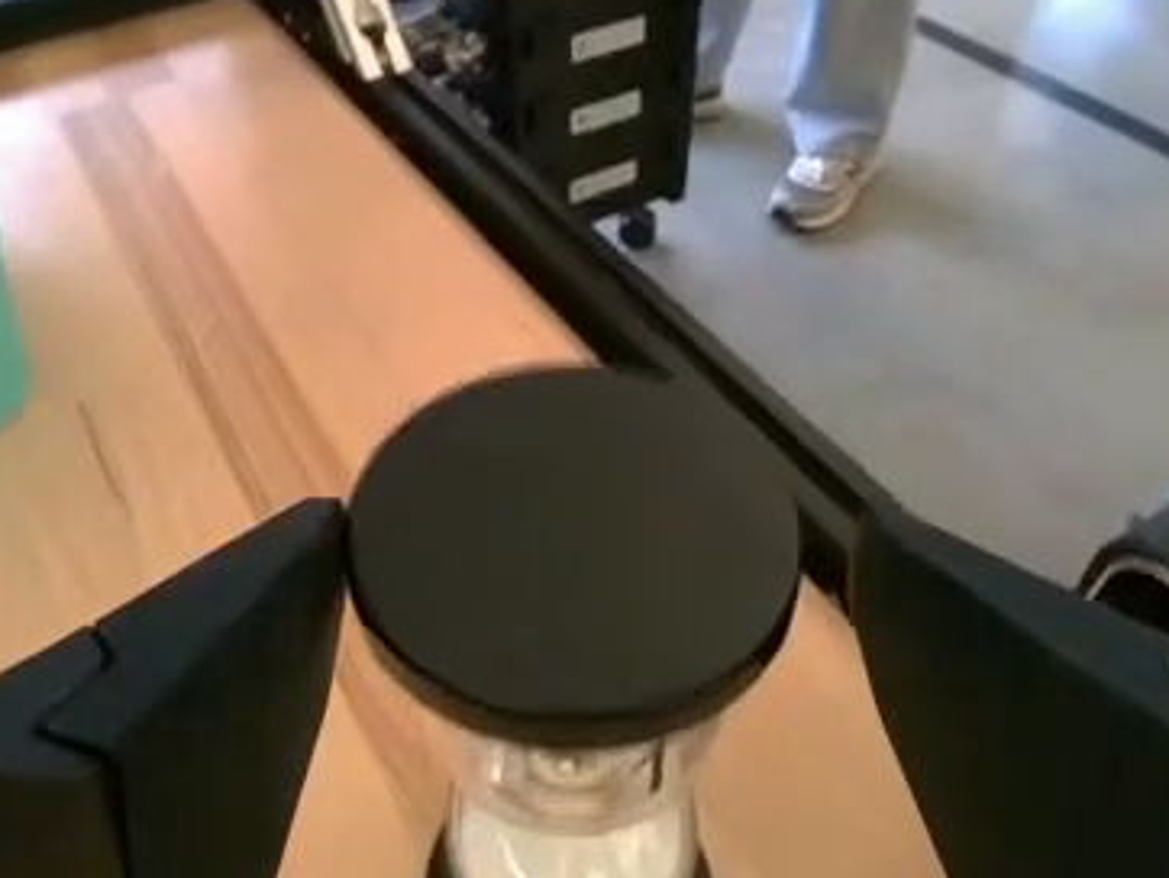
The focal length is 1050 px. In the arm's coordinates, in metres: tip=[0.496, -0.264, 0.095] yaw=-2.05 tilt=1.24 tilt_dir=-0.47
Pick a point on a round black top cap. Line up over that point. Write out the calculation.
Round black top cap: pixel (576, 569)
Spot straight below the gripper: (594, 548)
Offset right in the picture: about -0.002 m
Offset up in the picture: about -0.009 m
Picture right, in the arm's axes = (cos(yaw), sin(yaw)) = (cos(-2.05), sin(-2.05)) = (-0.461, -0.887)
Picture up, in the arm's axes = (-sin(yaw), cos(yaw)) = (0.887, -0.461)
Move = offset right * picture right + offset up * picture up = -0.002 * (-0.461, -0.887) + (-0.009) * (0.887, -0.461) = (-0.007, 0.006) m
Target = tip + move = (0.496, -0.264) + (-0.007, 0.006) = (0.489, -0.258) m
Length of the move = sqrt((-0.007)^2 + 0.006^2) = 0.009 m
Lined up before moving (within 0.02 m)? 0.009 < 0.02, so yes
